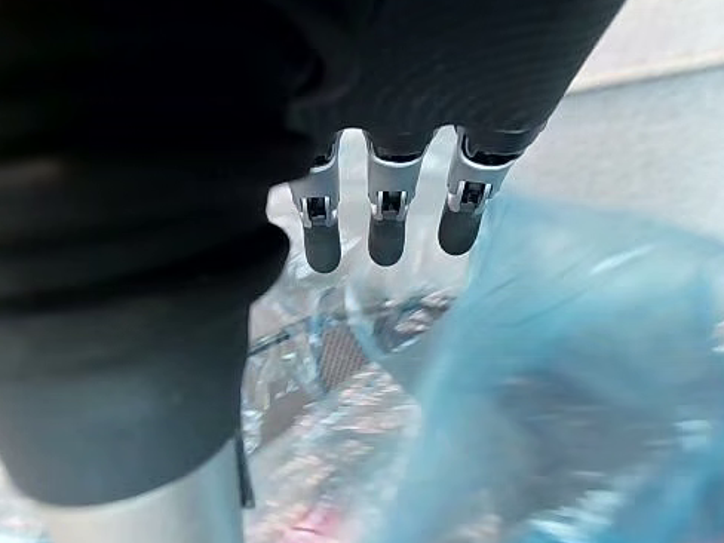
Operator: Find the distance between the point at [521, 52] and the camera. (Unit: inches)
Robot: Approximately 2.7 in
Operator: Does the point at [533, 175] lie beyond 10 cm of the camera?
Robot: Yes
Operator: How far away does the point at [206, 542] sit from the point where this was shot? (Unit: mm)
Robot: Approximately 70 mm
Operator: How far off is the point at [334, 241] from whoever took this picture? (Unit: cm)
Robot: Approximately 18.1 cm
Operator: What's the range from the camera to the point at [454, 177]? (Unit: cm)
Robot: Approximately 14.4 cm
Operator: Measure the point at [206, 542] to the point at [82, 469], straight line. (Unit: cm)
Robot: Approximately 2.4 cm
